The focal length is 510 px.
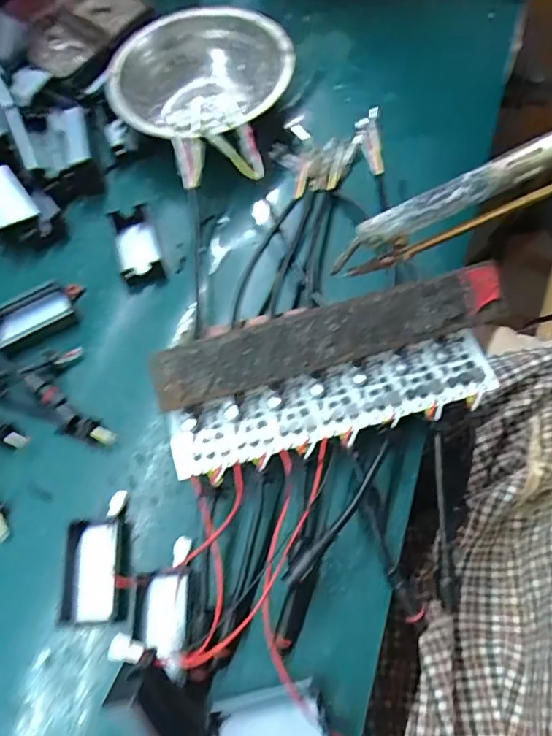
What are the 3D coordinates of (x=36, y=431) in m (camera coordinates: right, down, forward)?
(-0.141, 0.037, 0.297)

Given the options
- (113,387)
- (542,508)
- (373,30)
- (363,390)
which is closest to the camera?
(363,390)

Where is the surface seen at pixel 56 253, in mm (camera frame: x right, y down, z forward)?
(-153, -79, 354)

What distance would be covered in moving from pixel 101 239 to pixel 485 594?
1.203 feet

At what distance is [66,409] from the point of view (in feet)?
0.973

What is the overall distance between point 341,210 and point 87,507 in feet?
0.813

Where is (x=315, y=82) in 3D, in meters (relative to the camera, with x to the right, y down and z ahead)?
(0.031, -0.230, 0.421)

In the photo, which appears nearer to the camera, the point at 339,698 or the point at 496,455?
the point at 339,698

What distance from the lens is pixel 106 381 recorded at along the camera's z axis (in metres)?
0.313

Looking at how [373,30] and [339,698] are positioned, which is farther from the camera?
[373,30]

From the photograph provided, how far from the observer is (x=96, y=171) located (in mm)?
378

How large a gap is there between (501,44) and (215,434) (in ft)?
1.479

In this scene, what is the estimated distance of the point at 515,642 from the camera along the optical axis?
337mm

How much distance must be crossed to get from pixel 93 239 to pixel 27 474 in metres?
0.168

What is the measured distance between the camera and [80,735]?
23.6cm

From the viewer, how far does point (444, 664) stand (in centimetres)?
30.9

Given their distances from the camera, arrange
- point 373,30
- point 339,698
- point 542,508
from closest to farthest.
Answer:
point 339,698 → point 542,508 → point 373,30

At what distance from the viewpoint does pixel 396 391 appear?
0.924ft

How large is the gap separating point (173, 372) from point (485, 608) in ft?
0.898

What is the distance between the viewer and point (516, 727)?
0.303 metres

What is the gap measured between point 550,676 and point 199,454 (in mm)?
228

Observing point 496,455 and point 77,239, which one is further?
point 496,455

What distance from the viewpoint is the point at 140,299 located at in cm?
33.9
